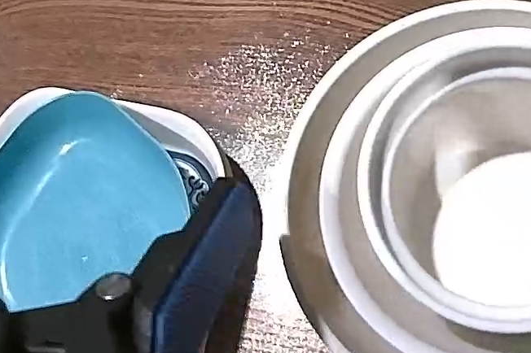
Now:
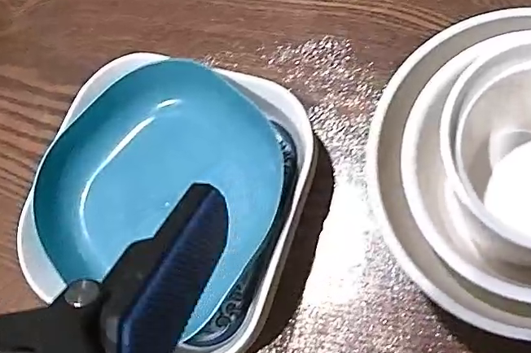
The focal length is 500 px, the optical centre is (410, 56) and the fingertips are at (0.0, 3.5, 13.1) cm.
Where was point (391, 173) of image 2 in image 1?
[308, 212]
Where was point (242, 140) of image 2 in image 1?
[148, 179]
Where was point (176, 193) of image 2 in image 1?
[90, 237]
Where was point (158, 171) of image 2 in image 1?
[72, 219]
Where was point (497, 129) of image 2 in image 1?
[443, 151]
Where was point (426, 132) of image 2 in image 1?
[344, 165]
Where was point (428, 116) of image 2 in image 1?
[354, 142]
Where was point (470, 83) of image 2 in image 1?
[403, 101]
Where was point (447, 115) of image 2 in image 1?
[369, 143]
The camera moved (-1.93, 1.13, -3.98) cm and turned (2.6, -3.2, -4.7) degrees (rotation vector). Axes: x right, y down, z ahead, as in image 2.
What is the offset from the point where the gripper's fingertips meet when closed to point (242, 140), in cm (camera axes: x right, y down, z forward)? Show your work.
In image 1: (148, 179)
Lens distortion: too large to triangulate
Depth by eye ≈ 21.8 cm
Right of the camera ≈ -7.7 cm
Down from the camera ≈ 3.9 cm
Offset = (right, down, depth) - fingertips = (-7.7, 3.9, 21.8) - (0.0, 3.5, 13.1) = (-7.7, 0.4, 8.7) cm
Between the fingers? no
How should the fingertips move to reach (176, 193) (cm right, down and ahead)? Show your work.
In image 1: (90, 237)
Lens distortion: too large to triangulate
Depth by eye ≈ 21.3 cm
Right of the camera ≈ -11.1 cm
Down from the camera ≈ 6.5 cm
Offset = (right, down, depth) - fingertips = (-11.1, 6.5, 21.3) - (0.0, 3.5, 13.1) = (-11.1, 3.0, 8.2) cm
Between the fingers? no
